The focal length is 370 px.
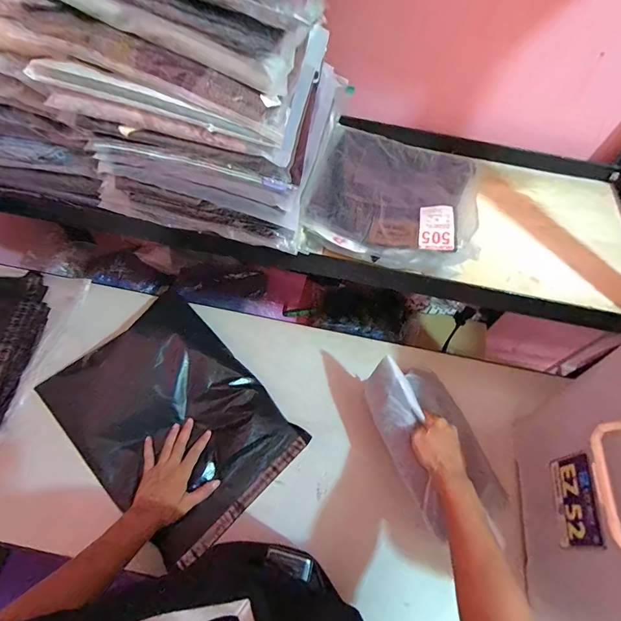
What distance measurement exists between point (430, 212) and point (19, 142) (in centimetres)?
63.1

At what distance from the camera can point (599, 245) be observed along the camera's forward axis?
0.689 metres

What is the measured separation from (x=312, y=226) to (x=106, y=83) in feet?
1.042

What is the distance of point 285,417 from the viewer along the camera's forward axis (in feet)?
2.076

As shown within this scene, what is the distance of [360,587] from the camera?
54.3 centimetres

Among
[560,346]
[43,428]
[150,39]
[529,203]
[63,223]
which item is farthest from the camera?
[560,346]

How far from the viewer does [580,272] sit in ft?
2.164

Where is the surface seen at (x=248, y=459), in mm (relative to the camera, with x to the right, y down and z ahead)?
(-102, 246, 603)

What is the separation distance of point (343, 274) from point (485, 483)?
86.3 centimetres

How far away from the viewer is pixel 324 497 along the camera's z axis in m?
0.589

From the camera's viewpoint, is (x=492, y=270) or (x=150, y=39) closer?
(x=150, y=39)

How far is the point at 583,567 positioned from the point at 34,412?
32.63 inches

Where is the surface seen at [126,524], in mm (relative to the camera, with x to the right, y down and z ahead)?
(-244, 283, 484)

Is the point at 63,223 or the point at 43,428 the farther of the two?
the point at 63,223

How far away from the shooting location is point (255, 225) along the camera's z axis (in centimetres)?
54.9

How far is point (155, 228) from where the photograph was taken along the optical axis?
4.174 ft

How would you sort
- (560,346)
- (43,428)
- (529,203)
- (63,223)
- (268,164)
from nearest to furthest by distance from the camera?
(268,164) → (43,428) → (529,203) → (63,223) → (560,346)

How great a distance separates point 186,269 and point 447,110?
2.876ft

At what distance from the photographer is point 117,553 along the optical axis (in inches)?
18.26

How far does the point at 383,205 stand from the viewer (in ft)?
2.040

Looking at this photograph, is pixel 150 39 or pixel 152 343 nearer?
pixel 150 39

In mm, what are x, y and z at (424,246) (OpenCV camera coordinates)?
(179, -100, 572)

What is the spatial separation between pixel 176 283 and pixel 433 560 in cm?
101.4
